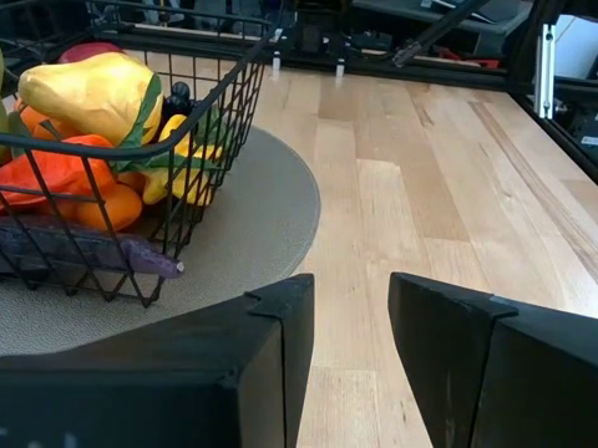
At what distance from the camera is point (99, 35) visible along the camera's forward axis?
0.69m

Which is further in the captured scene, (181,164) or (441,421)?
(181,164)

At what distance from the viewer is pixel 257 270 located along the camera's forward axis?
329 mm

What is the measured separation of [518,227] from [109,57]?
1.291 feet

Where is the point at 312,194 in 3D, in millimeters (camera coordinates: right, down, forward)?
(14, -30, 411)

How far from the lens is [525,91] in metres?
0.68

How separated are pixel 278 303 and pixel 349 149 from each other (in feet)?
1.42

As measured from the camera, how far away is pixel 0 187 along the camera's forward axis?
0.758 ft

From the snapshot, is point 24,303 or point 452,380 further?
point 24,303

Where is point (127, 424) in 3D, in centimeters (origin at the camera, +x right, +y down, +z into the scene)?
(-1.6, 1.9, 3.7)

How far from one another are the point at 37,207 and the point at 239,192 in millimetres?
180

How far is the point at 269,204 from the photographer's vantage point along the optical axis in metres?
0.40

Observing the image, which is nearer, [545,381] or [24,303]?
[545,381]

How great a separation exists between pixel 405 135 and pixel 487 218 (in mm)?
180

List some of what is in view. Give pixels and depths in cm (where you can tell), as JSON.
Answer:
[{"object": "dark vegetable", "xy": [50, 243], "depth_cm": 27.4}, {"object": "orange carrot", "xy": [31, 174]}]

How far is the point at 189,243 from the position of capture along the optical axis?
0.34 metres

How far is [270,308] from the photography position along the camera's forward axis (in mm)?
67

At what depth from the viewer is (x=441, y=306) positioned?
0.08 metres
